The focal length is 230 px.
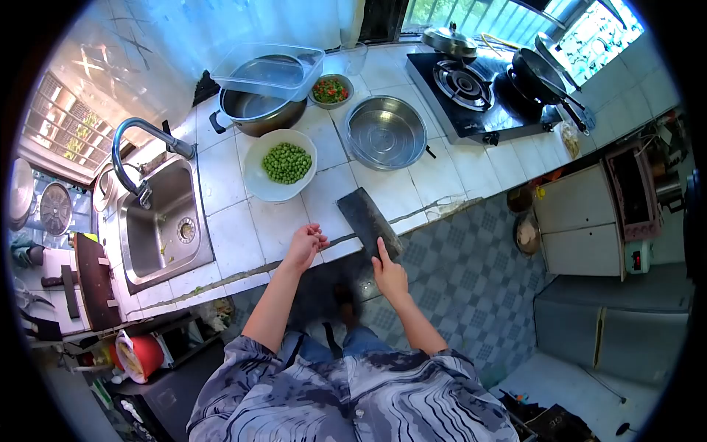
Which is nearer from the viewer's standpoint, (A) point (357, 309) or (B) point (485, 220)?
(A) point (357, 309)

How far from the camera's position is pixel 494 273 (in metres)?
1.38

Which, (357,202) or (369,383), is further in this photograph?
(357,202)

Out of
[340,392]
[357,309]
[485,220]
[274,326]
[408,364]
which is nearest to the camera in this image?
[340,392]

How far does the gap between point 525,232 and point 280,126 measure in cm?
170.0

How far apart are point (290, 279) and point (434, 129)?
59.3cm

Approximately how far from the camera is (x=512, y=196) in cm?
141.1

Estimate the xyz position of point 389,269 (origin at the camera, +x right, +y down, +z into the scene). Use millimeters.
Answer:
(76, 99, 532)

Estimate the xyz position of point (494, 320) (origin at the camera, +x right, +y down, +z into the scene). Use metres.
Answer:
(1.000, 0.683, 1.339)

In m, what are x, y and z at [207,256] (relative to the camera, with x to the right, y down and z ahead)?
(-0.436, 0.083, 0.551)

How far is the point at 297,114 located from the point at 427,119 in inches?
15.74

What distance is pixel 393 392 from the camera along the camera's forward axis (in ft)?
0.87

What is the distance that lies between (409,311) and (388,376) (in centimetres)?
18.9

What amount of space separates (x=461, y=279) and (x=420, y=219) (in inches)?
38.60

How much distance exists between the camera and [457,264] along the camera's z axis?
135.7cm

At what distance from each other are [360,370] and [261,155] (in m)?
0.55

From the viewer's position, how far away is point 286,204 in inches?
23.26

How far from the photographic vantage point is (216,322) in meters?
1.08

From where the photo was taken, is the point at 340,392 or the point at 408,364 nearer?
the point at 340,392

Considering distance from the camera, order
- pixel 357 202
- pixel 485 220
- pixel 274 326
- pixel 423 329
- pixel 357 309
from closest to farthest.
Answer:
pixel 274 326
pixel 423 329
pixel 357 202
pixel 357 309
pixel 485 220

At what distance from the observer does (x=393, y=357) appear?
361 mm

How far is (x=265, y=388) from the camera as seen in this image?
9.30 inches

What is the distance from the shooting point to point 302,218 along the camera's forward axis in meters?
0.59
